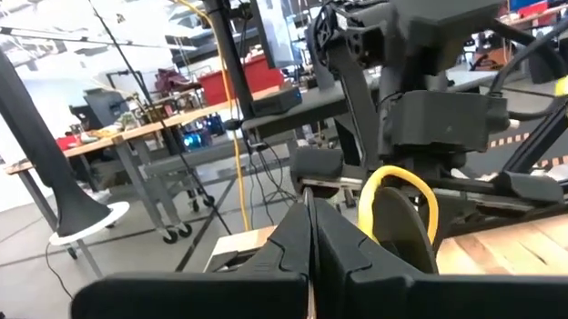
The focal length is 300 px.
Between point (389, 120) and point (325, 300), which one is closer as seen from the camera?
point (325, 300)

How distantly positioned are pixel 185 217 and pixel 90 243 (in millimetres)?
1091

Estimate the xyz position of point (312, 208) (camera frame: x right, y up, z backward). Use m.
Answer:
(0.009, -0.016, -0.096)

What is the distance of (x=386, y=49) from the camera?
23.0 cm

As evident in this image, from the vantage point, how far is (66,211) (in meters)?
1.46

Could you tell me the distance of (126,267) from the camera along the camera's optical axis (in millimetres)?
2276

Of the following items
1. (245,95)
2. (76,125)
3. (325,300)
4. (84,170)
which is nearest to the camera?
(325,300)

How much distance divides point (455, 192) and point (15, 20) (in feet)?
17.77

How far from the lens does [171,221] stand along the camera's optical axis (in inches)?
96.78

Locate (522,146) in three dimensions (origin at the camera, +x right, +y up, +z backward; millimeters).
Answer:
(381, 20, -466)

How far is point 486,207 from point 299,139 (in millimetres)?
1986

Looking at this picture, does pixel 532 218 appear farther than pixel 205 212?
No

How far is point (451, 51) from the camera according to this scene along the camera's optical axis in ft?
0.66

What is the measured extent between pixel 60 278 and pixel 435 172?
3.09 m

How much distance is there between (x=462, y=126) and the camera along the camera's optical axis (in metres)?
0.17

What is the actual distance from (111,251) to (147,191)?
801 mm

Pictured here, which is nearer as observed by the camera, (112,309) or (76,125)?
(112,309)

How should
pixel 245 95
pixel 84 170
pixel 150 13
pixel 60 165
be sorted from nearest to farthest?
1. pixel 245 95
2. pixel 60 165
3. pixel 84 170
4. pixel 150 13

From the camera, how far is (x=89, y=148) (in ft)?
7.16

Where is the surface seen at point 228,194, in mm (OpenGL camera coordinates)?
(-573, -360, -3067)

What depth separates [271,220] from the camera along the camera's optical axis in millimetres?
2225

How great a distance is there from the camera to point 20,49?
13.350 feet

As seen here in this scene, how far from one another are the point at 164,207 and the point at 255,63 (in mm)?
1453
